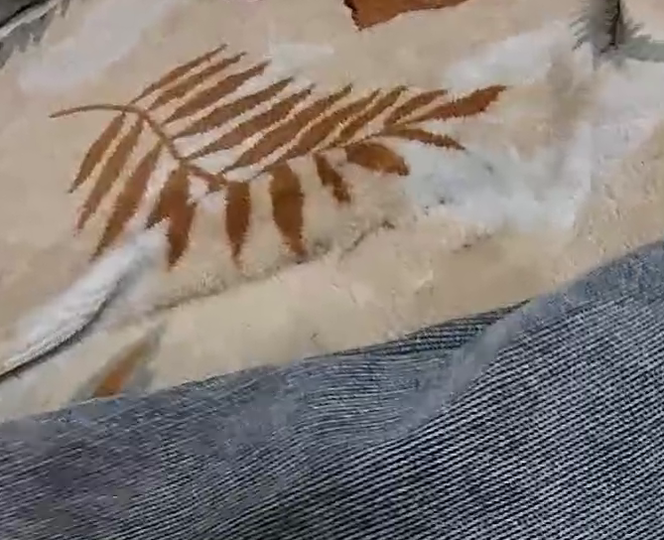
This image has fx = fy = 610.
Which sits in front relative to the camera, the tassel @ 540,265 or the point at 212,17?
not in the image

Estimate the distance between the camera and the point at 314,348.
6.1 inches

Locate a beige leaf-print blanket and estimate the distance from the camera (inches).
285,138, 8.4 inches

